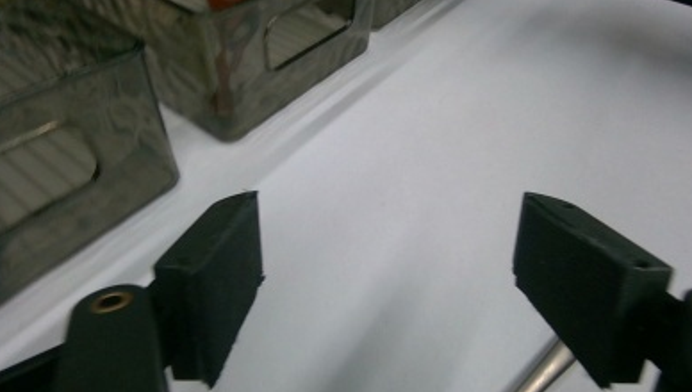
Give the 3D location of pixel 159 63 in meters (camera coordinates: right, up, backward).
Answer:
(-0.100, 0.072, -0.209)

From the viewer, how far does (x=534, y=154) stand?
0.247 meters

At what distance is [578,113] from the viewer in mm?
280

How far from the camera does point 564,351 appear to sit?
16.5 cm

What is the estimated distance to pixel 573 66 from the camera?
1.051 feet

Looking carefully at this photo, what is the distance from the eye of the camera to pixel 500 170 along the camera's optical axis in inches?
9.22

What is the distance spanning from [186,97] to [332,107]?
9.0cm

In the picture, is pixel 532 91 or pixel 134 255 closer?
pixel 134 255

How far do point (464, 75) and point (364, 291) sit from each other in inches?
7.88

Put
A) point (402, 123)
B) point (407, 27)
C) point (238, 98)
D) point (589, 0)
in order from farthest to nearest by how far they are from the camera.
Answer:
point (589, 0)
point (407, 27)
point (402, 123)
point (238, 98)

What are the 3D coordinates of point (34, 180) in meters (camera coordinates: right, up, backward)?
(-0.154, 0.008, -0.193)

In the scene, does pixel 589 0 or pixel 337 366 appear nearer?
pixel 337 366

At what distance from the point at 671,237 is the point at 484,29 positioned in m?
0.229

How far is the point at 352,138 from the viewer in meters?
0.240

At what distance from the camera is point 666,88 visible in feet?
1.025

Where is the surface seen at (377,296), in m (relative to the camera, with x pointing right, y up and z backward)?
(0.014, -0.046, -0.176)

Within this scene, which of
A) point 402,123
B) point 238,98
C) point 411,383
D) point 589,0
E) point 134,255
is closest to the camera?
point 411,383

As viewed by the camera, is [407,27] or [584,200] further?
[407,27]

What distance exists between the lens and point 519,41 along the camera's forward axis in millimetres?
338

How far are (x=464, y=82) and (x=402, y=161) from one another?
0.104 metres

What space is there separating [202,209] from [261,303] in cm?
6.1

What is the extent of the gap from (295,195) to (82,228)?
0.096m

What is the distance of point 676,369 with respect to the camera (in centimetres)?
6.1
